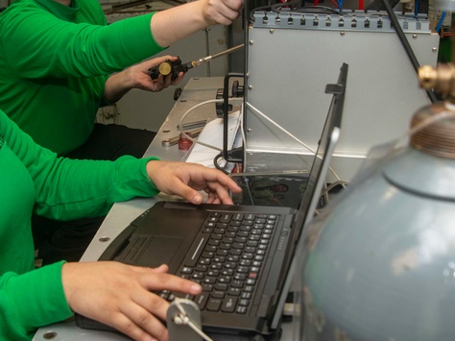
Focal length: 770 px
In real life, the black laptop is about 466 mm long.
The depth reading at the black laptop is 1101 mm.
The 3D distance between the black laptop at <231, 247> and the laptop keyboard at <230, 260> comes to 40 mm.
